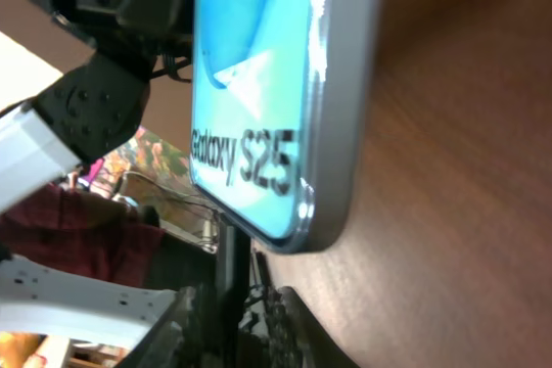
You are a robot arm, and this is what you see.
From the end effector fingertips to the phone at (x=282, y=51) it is 7.2 centimeters.
